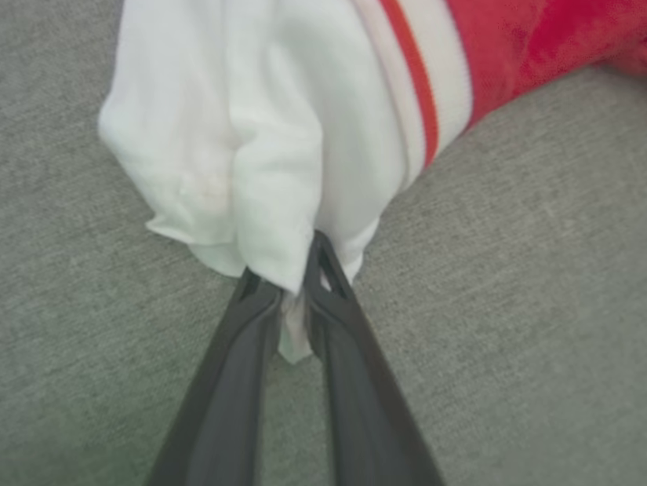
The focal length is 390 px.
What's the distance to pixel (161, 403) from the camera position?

The depth is 3.6 in.

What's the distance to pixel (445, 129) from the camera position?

The depth is 3.7 in.

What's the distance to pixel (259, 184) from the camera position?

The depth is 3.4 in.

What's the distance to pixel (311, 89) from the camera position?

The depth is 3.5 in.

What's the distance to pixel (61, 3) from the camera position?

The depth is 3.6 in.

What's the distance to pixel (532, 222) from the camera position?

The depth is 4.5 in.

